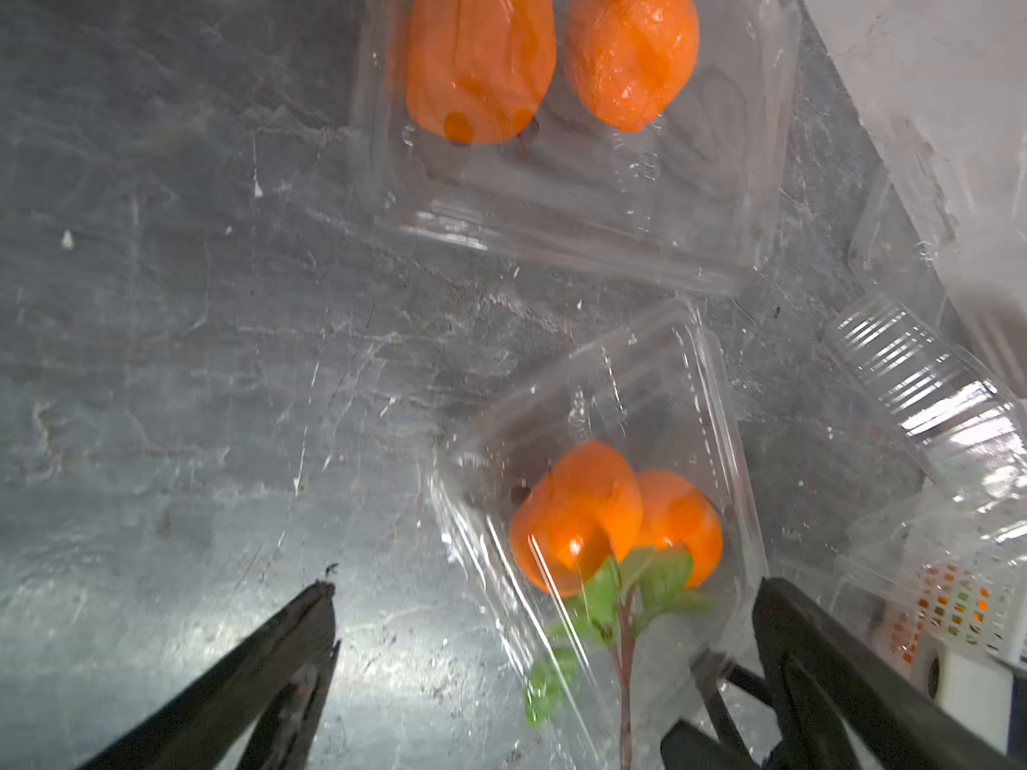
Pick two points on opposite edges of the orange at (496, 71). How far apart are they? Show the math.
Real size ≈ 5.0 cm
Edge pixels: (406, 71), (552, 71)
Apparent size = 552 − 406 = 146 px
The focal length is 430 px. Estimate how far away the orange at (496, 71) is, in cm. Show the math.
Distance = focal length × real size ÷ apparent size = 430 × 5.0 ÷ 146 = 14.7 cm
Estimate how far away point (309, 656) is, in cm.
8.5
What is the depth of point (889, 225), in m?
0.383
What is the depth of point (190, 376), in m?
0.148
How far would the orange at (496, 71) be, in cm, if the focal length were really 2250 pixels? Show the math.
Distance = focal length × real size ÷ apparent size = 2250 × 5.0 ÷ 146 = 77.1 cm
